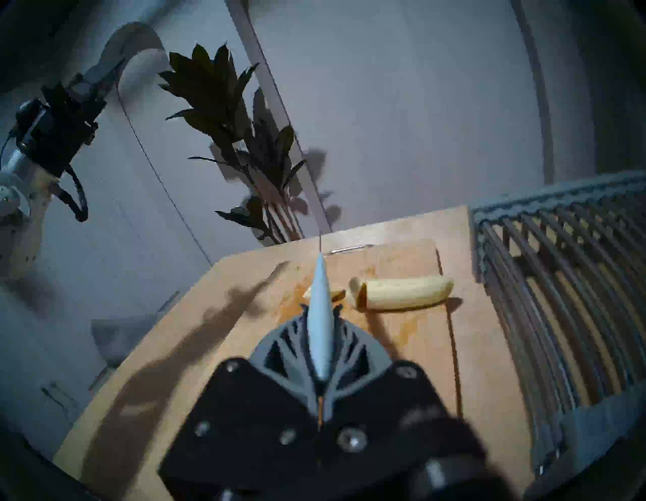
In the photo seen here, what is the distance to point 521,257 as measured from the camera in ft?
0.790

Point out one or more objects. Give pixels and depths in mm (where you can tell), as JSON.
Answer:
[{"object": "knife", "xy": [320, 307], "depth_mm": 108}, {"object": "banana", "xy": [402, 292], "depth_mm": 235}, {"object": "slice", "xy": [353, 287]}]

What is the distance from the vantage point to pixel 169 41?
116.3 centimetres

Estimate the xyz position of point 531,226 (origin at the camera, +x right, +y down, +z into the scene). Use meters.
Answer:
(0.167, -0.019, 0.172)

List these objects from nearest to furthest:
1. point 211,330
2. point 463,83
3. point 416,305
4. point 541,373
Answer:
point 541,373 < point 416,305 < point 211,330 < point 463,83

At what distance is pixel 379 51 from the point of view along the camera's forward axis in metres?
1.148

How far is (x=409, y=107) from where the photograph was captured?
1260 mm

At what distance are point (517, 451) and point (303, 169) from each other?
5.182ft

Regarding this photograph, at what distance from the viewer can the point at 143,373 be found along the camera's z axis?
12.86 inches

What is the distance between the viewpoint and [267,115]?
129.1 centimetres

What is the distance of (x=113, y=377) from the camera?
341 mm

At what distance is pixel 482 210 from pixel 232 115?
133.1 cm

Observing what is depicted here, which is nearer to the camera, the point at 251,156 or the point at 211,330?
the point at 211,330

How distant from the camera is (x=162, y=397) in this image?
273mm

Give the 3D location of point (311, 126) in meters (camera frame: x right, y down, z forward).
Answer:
(-0.053, -0.753, 1.458)

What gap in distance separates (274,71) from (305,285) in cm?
149.9

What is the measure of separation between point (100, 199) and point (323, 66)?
2.054 metres

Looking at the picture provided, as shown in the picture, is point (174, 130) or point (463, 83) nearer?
point (463, 83)
